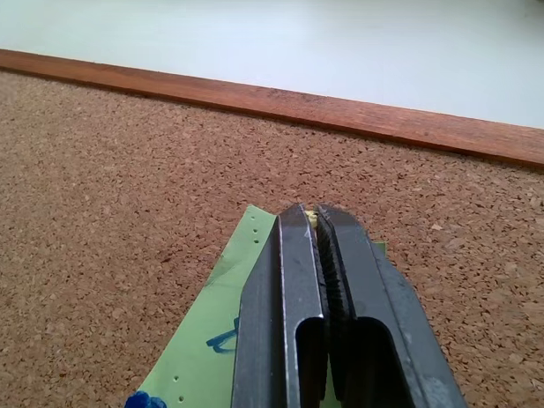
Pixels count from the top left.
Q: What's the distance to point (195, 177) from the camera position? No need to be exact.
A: 5 in
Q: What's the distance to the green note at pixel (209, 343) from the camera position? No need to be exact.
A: 4 in
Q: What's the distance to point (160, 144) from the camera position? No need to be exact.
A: 6 in
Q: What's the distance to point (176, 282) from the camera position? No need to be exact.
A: 4 in
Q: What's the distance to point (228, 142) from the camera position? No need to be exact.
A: 6 in
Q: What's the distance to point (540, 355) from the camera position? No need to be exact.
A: 3 in
